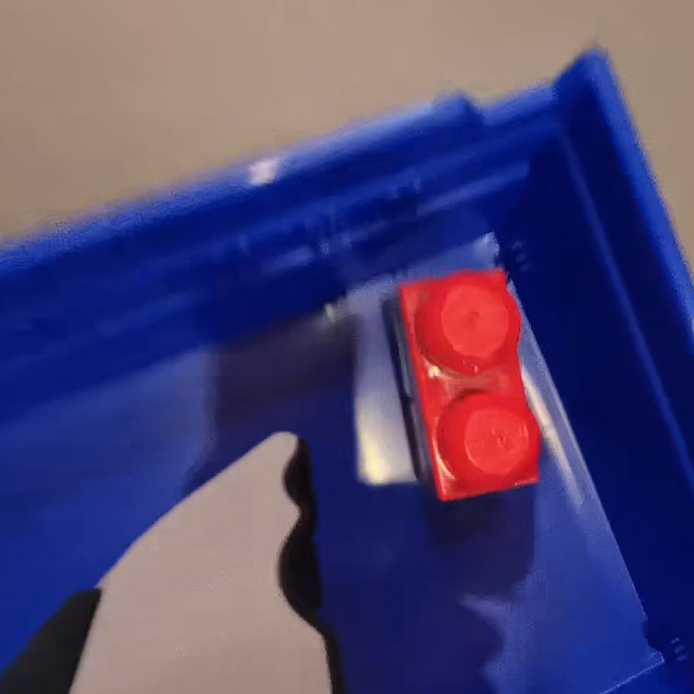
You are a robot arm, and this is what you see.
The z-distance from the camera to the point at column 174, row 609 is 3 inches.
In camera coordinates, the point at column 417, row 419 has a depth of 10 inches.
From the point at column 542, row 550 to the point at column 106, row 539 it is 6 inches.
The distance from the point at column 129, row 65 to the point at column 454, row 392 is 6 inches.
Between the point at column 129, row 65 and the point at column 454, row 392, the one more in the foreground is the point at column 454, row 392.
